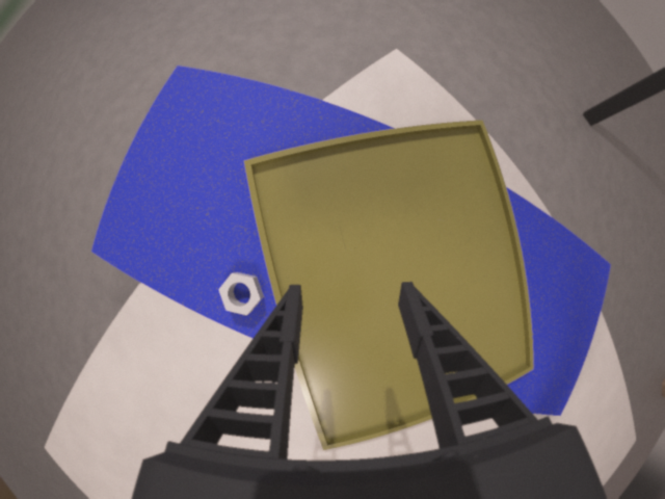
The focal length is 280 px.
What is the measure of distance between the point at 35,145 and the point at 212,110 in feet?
5.41

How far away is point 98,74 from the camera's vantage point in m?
0.83

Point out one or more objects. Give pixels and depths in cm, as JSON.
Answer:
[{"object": "tray", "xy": [379, 240], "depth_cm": 24.3}, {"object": "nut", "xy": [231, 297], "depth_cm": 22.7}]

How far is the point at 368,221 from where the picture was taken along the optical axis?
9.56 inches

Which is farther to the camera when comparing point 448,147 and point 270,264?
point 448,147

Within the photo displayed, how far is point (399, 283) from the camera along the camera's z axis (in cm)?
24.2

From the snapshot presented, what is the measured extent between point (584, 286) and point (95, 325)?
4.695 ft

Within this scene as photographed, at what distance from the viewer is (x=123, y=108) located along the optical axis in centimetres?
84.0

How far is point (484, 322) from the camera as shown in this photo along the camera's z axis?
246 millimetres

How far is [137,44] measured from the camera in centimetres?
85.2

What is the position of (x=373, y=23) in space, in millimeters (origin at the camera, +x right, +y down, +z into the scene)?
(178, -981, 915)

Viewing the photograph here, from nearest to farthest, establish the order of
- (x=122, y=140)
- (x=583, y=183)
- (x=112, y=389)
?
(x=112, y=389)
(x=122, y=140)
(x=583, y=183)

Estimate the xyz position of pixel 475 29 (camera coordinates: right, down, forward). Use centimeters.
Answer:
(71.7, -110.3, 95.0)

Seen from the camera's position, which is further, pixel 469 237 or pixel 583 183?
pixel 583 183

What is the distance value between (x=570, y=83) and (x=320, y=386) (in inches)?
76.32

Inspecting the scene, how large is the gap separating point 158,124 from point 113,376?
288mm

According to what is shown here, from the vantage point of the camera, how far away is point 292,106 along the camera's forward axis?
24.6cm

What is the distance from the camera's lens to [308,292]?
0.779ft
